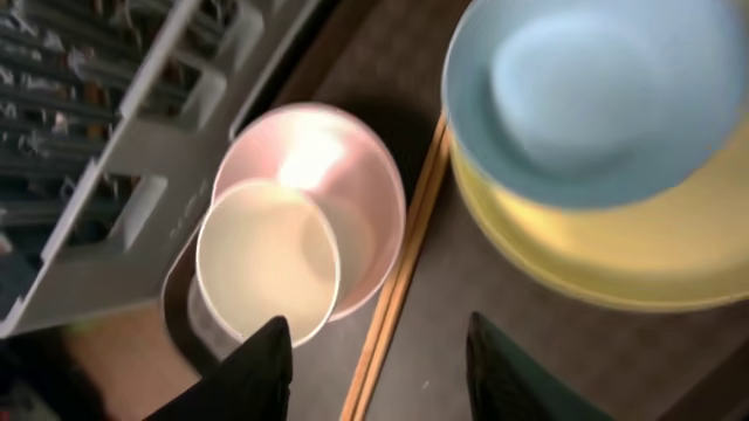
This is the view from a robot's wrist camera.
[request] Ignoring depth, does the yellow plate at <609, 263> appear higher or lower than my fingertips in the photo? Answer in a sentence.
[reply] In the photo, the yellow plate at <609, 263> appears higher than the fingertips.
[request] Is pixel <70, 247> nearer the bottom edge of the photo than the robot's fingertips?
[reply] No.
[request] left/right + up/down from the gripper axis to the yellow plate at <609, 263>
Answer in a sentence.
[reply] Aligning the claw with the yellow plate at <609, 263> in the gripper frame takes 0.127 m to the right and 0.040 m down.
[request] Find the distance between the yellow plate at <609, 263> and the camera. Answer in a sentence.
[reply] The camera is separated from the yellow plate at <609, 263> by 0.202 m.
